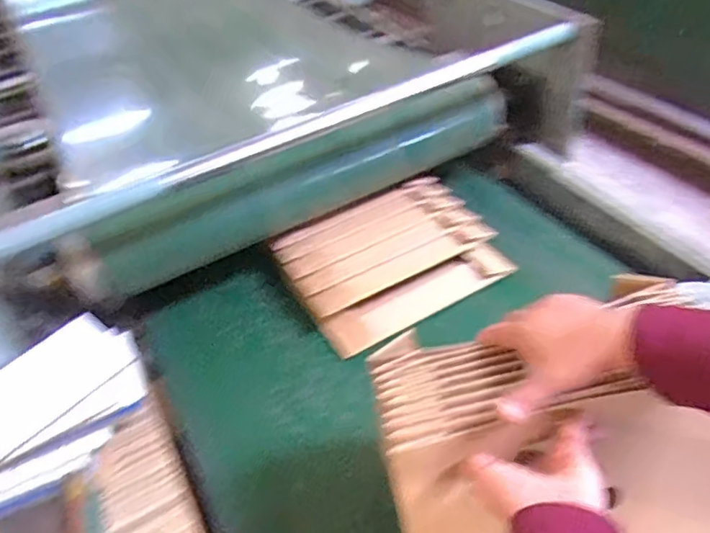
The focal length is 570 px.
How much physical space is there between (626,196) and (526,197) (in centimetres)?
132.4

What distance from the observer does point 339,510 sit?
69.4 cm

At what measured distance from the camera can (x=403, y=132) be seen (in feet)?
3.161

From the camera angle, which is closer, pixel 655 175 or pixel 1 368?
pixel 1 368

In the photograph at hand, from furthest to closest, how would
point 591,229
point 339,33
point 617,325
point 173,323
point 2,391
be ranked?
point 339,33 > point 591,229 > point 173,323 > point 2,391 > point 617,325

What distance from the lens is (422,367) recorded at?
521mm

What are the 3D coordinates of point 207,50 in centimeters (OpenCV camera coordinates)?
(-38.8, -56.7, 149.6)

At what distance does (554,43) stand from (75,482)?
925 millimetres

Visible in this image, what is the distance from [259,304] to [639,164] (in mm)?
1768

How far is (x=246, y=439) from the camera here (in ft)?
2.553

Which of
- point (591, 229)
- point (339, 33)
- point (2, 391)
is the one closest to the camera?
point (2, 391)

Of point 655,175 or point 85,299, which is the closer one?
point 85,299

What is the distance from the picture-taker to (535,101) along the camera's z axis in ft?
3.672

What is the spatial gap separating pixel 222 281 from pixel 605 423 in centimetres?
64.7

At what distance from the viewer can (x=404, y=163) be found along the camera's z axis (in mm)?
999

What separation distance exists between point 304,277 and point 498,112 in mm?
467

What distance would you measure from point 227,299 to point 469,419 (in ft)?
1.810

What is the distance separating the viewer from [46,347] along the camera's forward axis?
73.9cm

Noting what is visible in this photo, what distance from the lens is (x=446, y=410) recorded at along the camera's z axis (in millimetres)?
495

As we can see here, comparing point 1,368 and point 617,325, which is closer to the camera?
point 617,325

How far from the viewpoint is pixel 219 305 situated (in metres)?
0.937

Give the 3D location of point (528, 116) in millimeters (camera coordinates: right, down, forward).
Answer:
(352, -304, 1156)

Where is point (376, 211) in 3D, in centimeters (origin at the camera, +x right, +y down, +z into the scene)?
(3.7, -9.4, 97.3)
